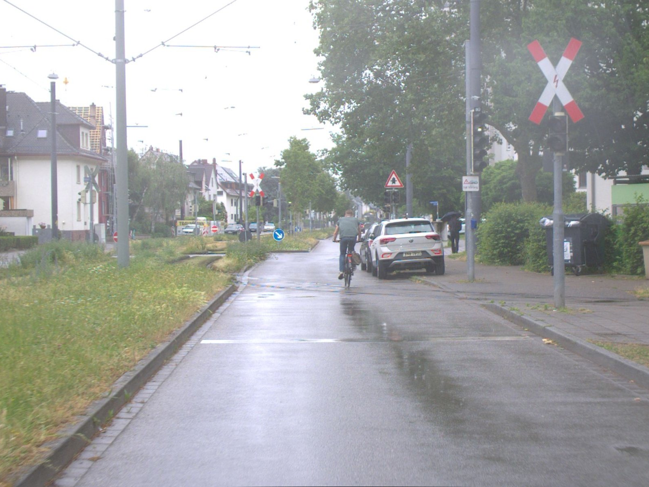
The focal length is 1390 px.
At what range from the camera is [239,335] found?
18.6m

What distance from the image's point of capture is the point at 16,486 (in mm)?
7265

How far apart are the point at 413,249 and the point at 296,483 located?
28225 millimetres

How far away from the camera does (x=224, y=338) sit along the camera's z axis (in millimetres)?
17979

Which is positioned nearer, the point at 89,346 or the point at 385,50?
the point at 89,346

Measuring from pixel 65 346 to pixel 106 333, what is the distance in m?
2.28

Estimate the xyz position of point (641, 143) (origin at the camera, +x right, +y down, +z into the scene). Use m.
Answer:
(8.23, -2.59, 35.97)

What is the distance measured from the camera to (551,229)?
3515cm

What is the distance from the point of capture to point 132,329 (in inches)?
604

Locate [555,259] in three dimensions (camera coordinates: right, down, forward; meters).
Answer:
(5.79, 0.41, 34.83)

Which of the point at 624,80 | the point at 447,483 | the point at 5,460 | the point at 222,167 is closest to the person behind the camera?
the point at 5,460

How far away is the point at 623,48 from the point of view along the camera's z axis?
37.5 metres

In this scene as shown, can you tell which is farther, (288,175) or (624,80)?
(288,175)

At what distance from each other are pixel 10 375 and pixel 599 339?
305 inches

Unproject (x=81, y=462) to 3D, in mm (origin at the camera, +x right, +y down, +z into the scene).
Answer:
(-1528, 1365, 8775)

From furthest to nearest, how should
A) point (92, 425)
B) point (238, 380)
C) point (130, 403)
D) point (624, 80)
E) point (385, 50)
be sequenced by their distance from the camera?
point (385, 50) > point (624, 80) > point (238, 380) > point (130, 403) > point (92, 425)

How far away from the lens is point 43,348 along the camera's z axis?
1268cm

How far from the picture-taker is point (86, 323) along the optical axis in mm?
15241

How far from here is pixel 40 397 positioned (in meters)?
10.3

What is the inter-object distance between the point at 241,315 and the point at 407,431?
12295 millimetres

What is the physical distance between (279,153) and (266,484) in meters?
64.5

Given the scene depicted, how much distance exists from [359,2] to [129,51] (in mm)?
27304

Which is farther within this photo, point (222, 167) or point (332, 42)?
point (222, 167)
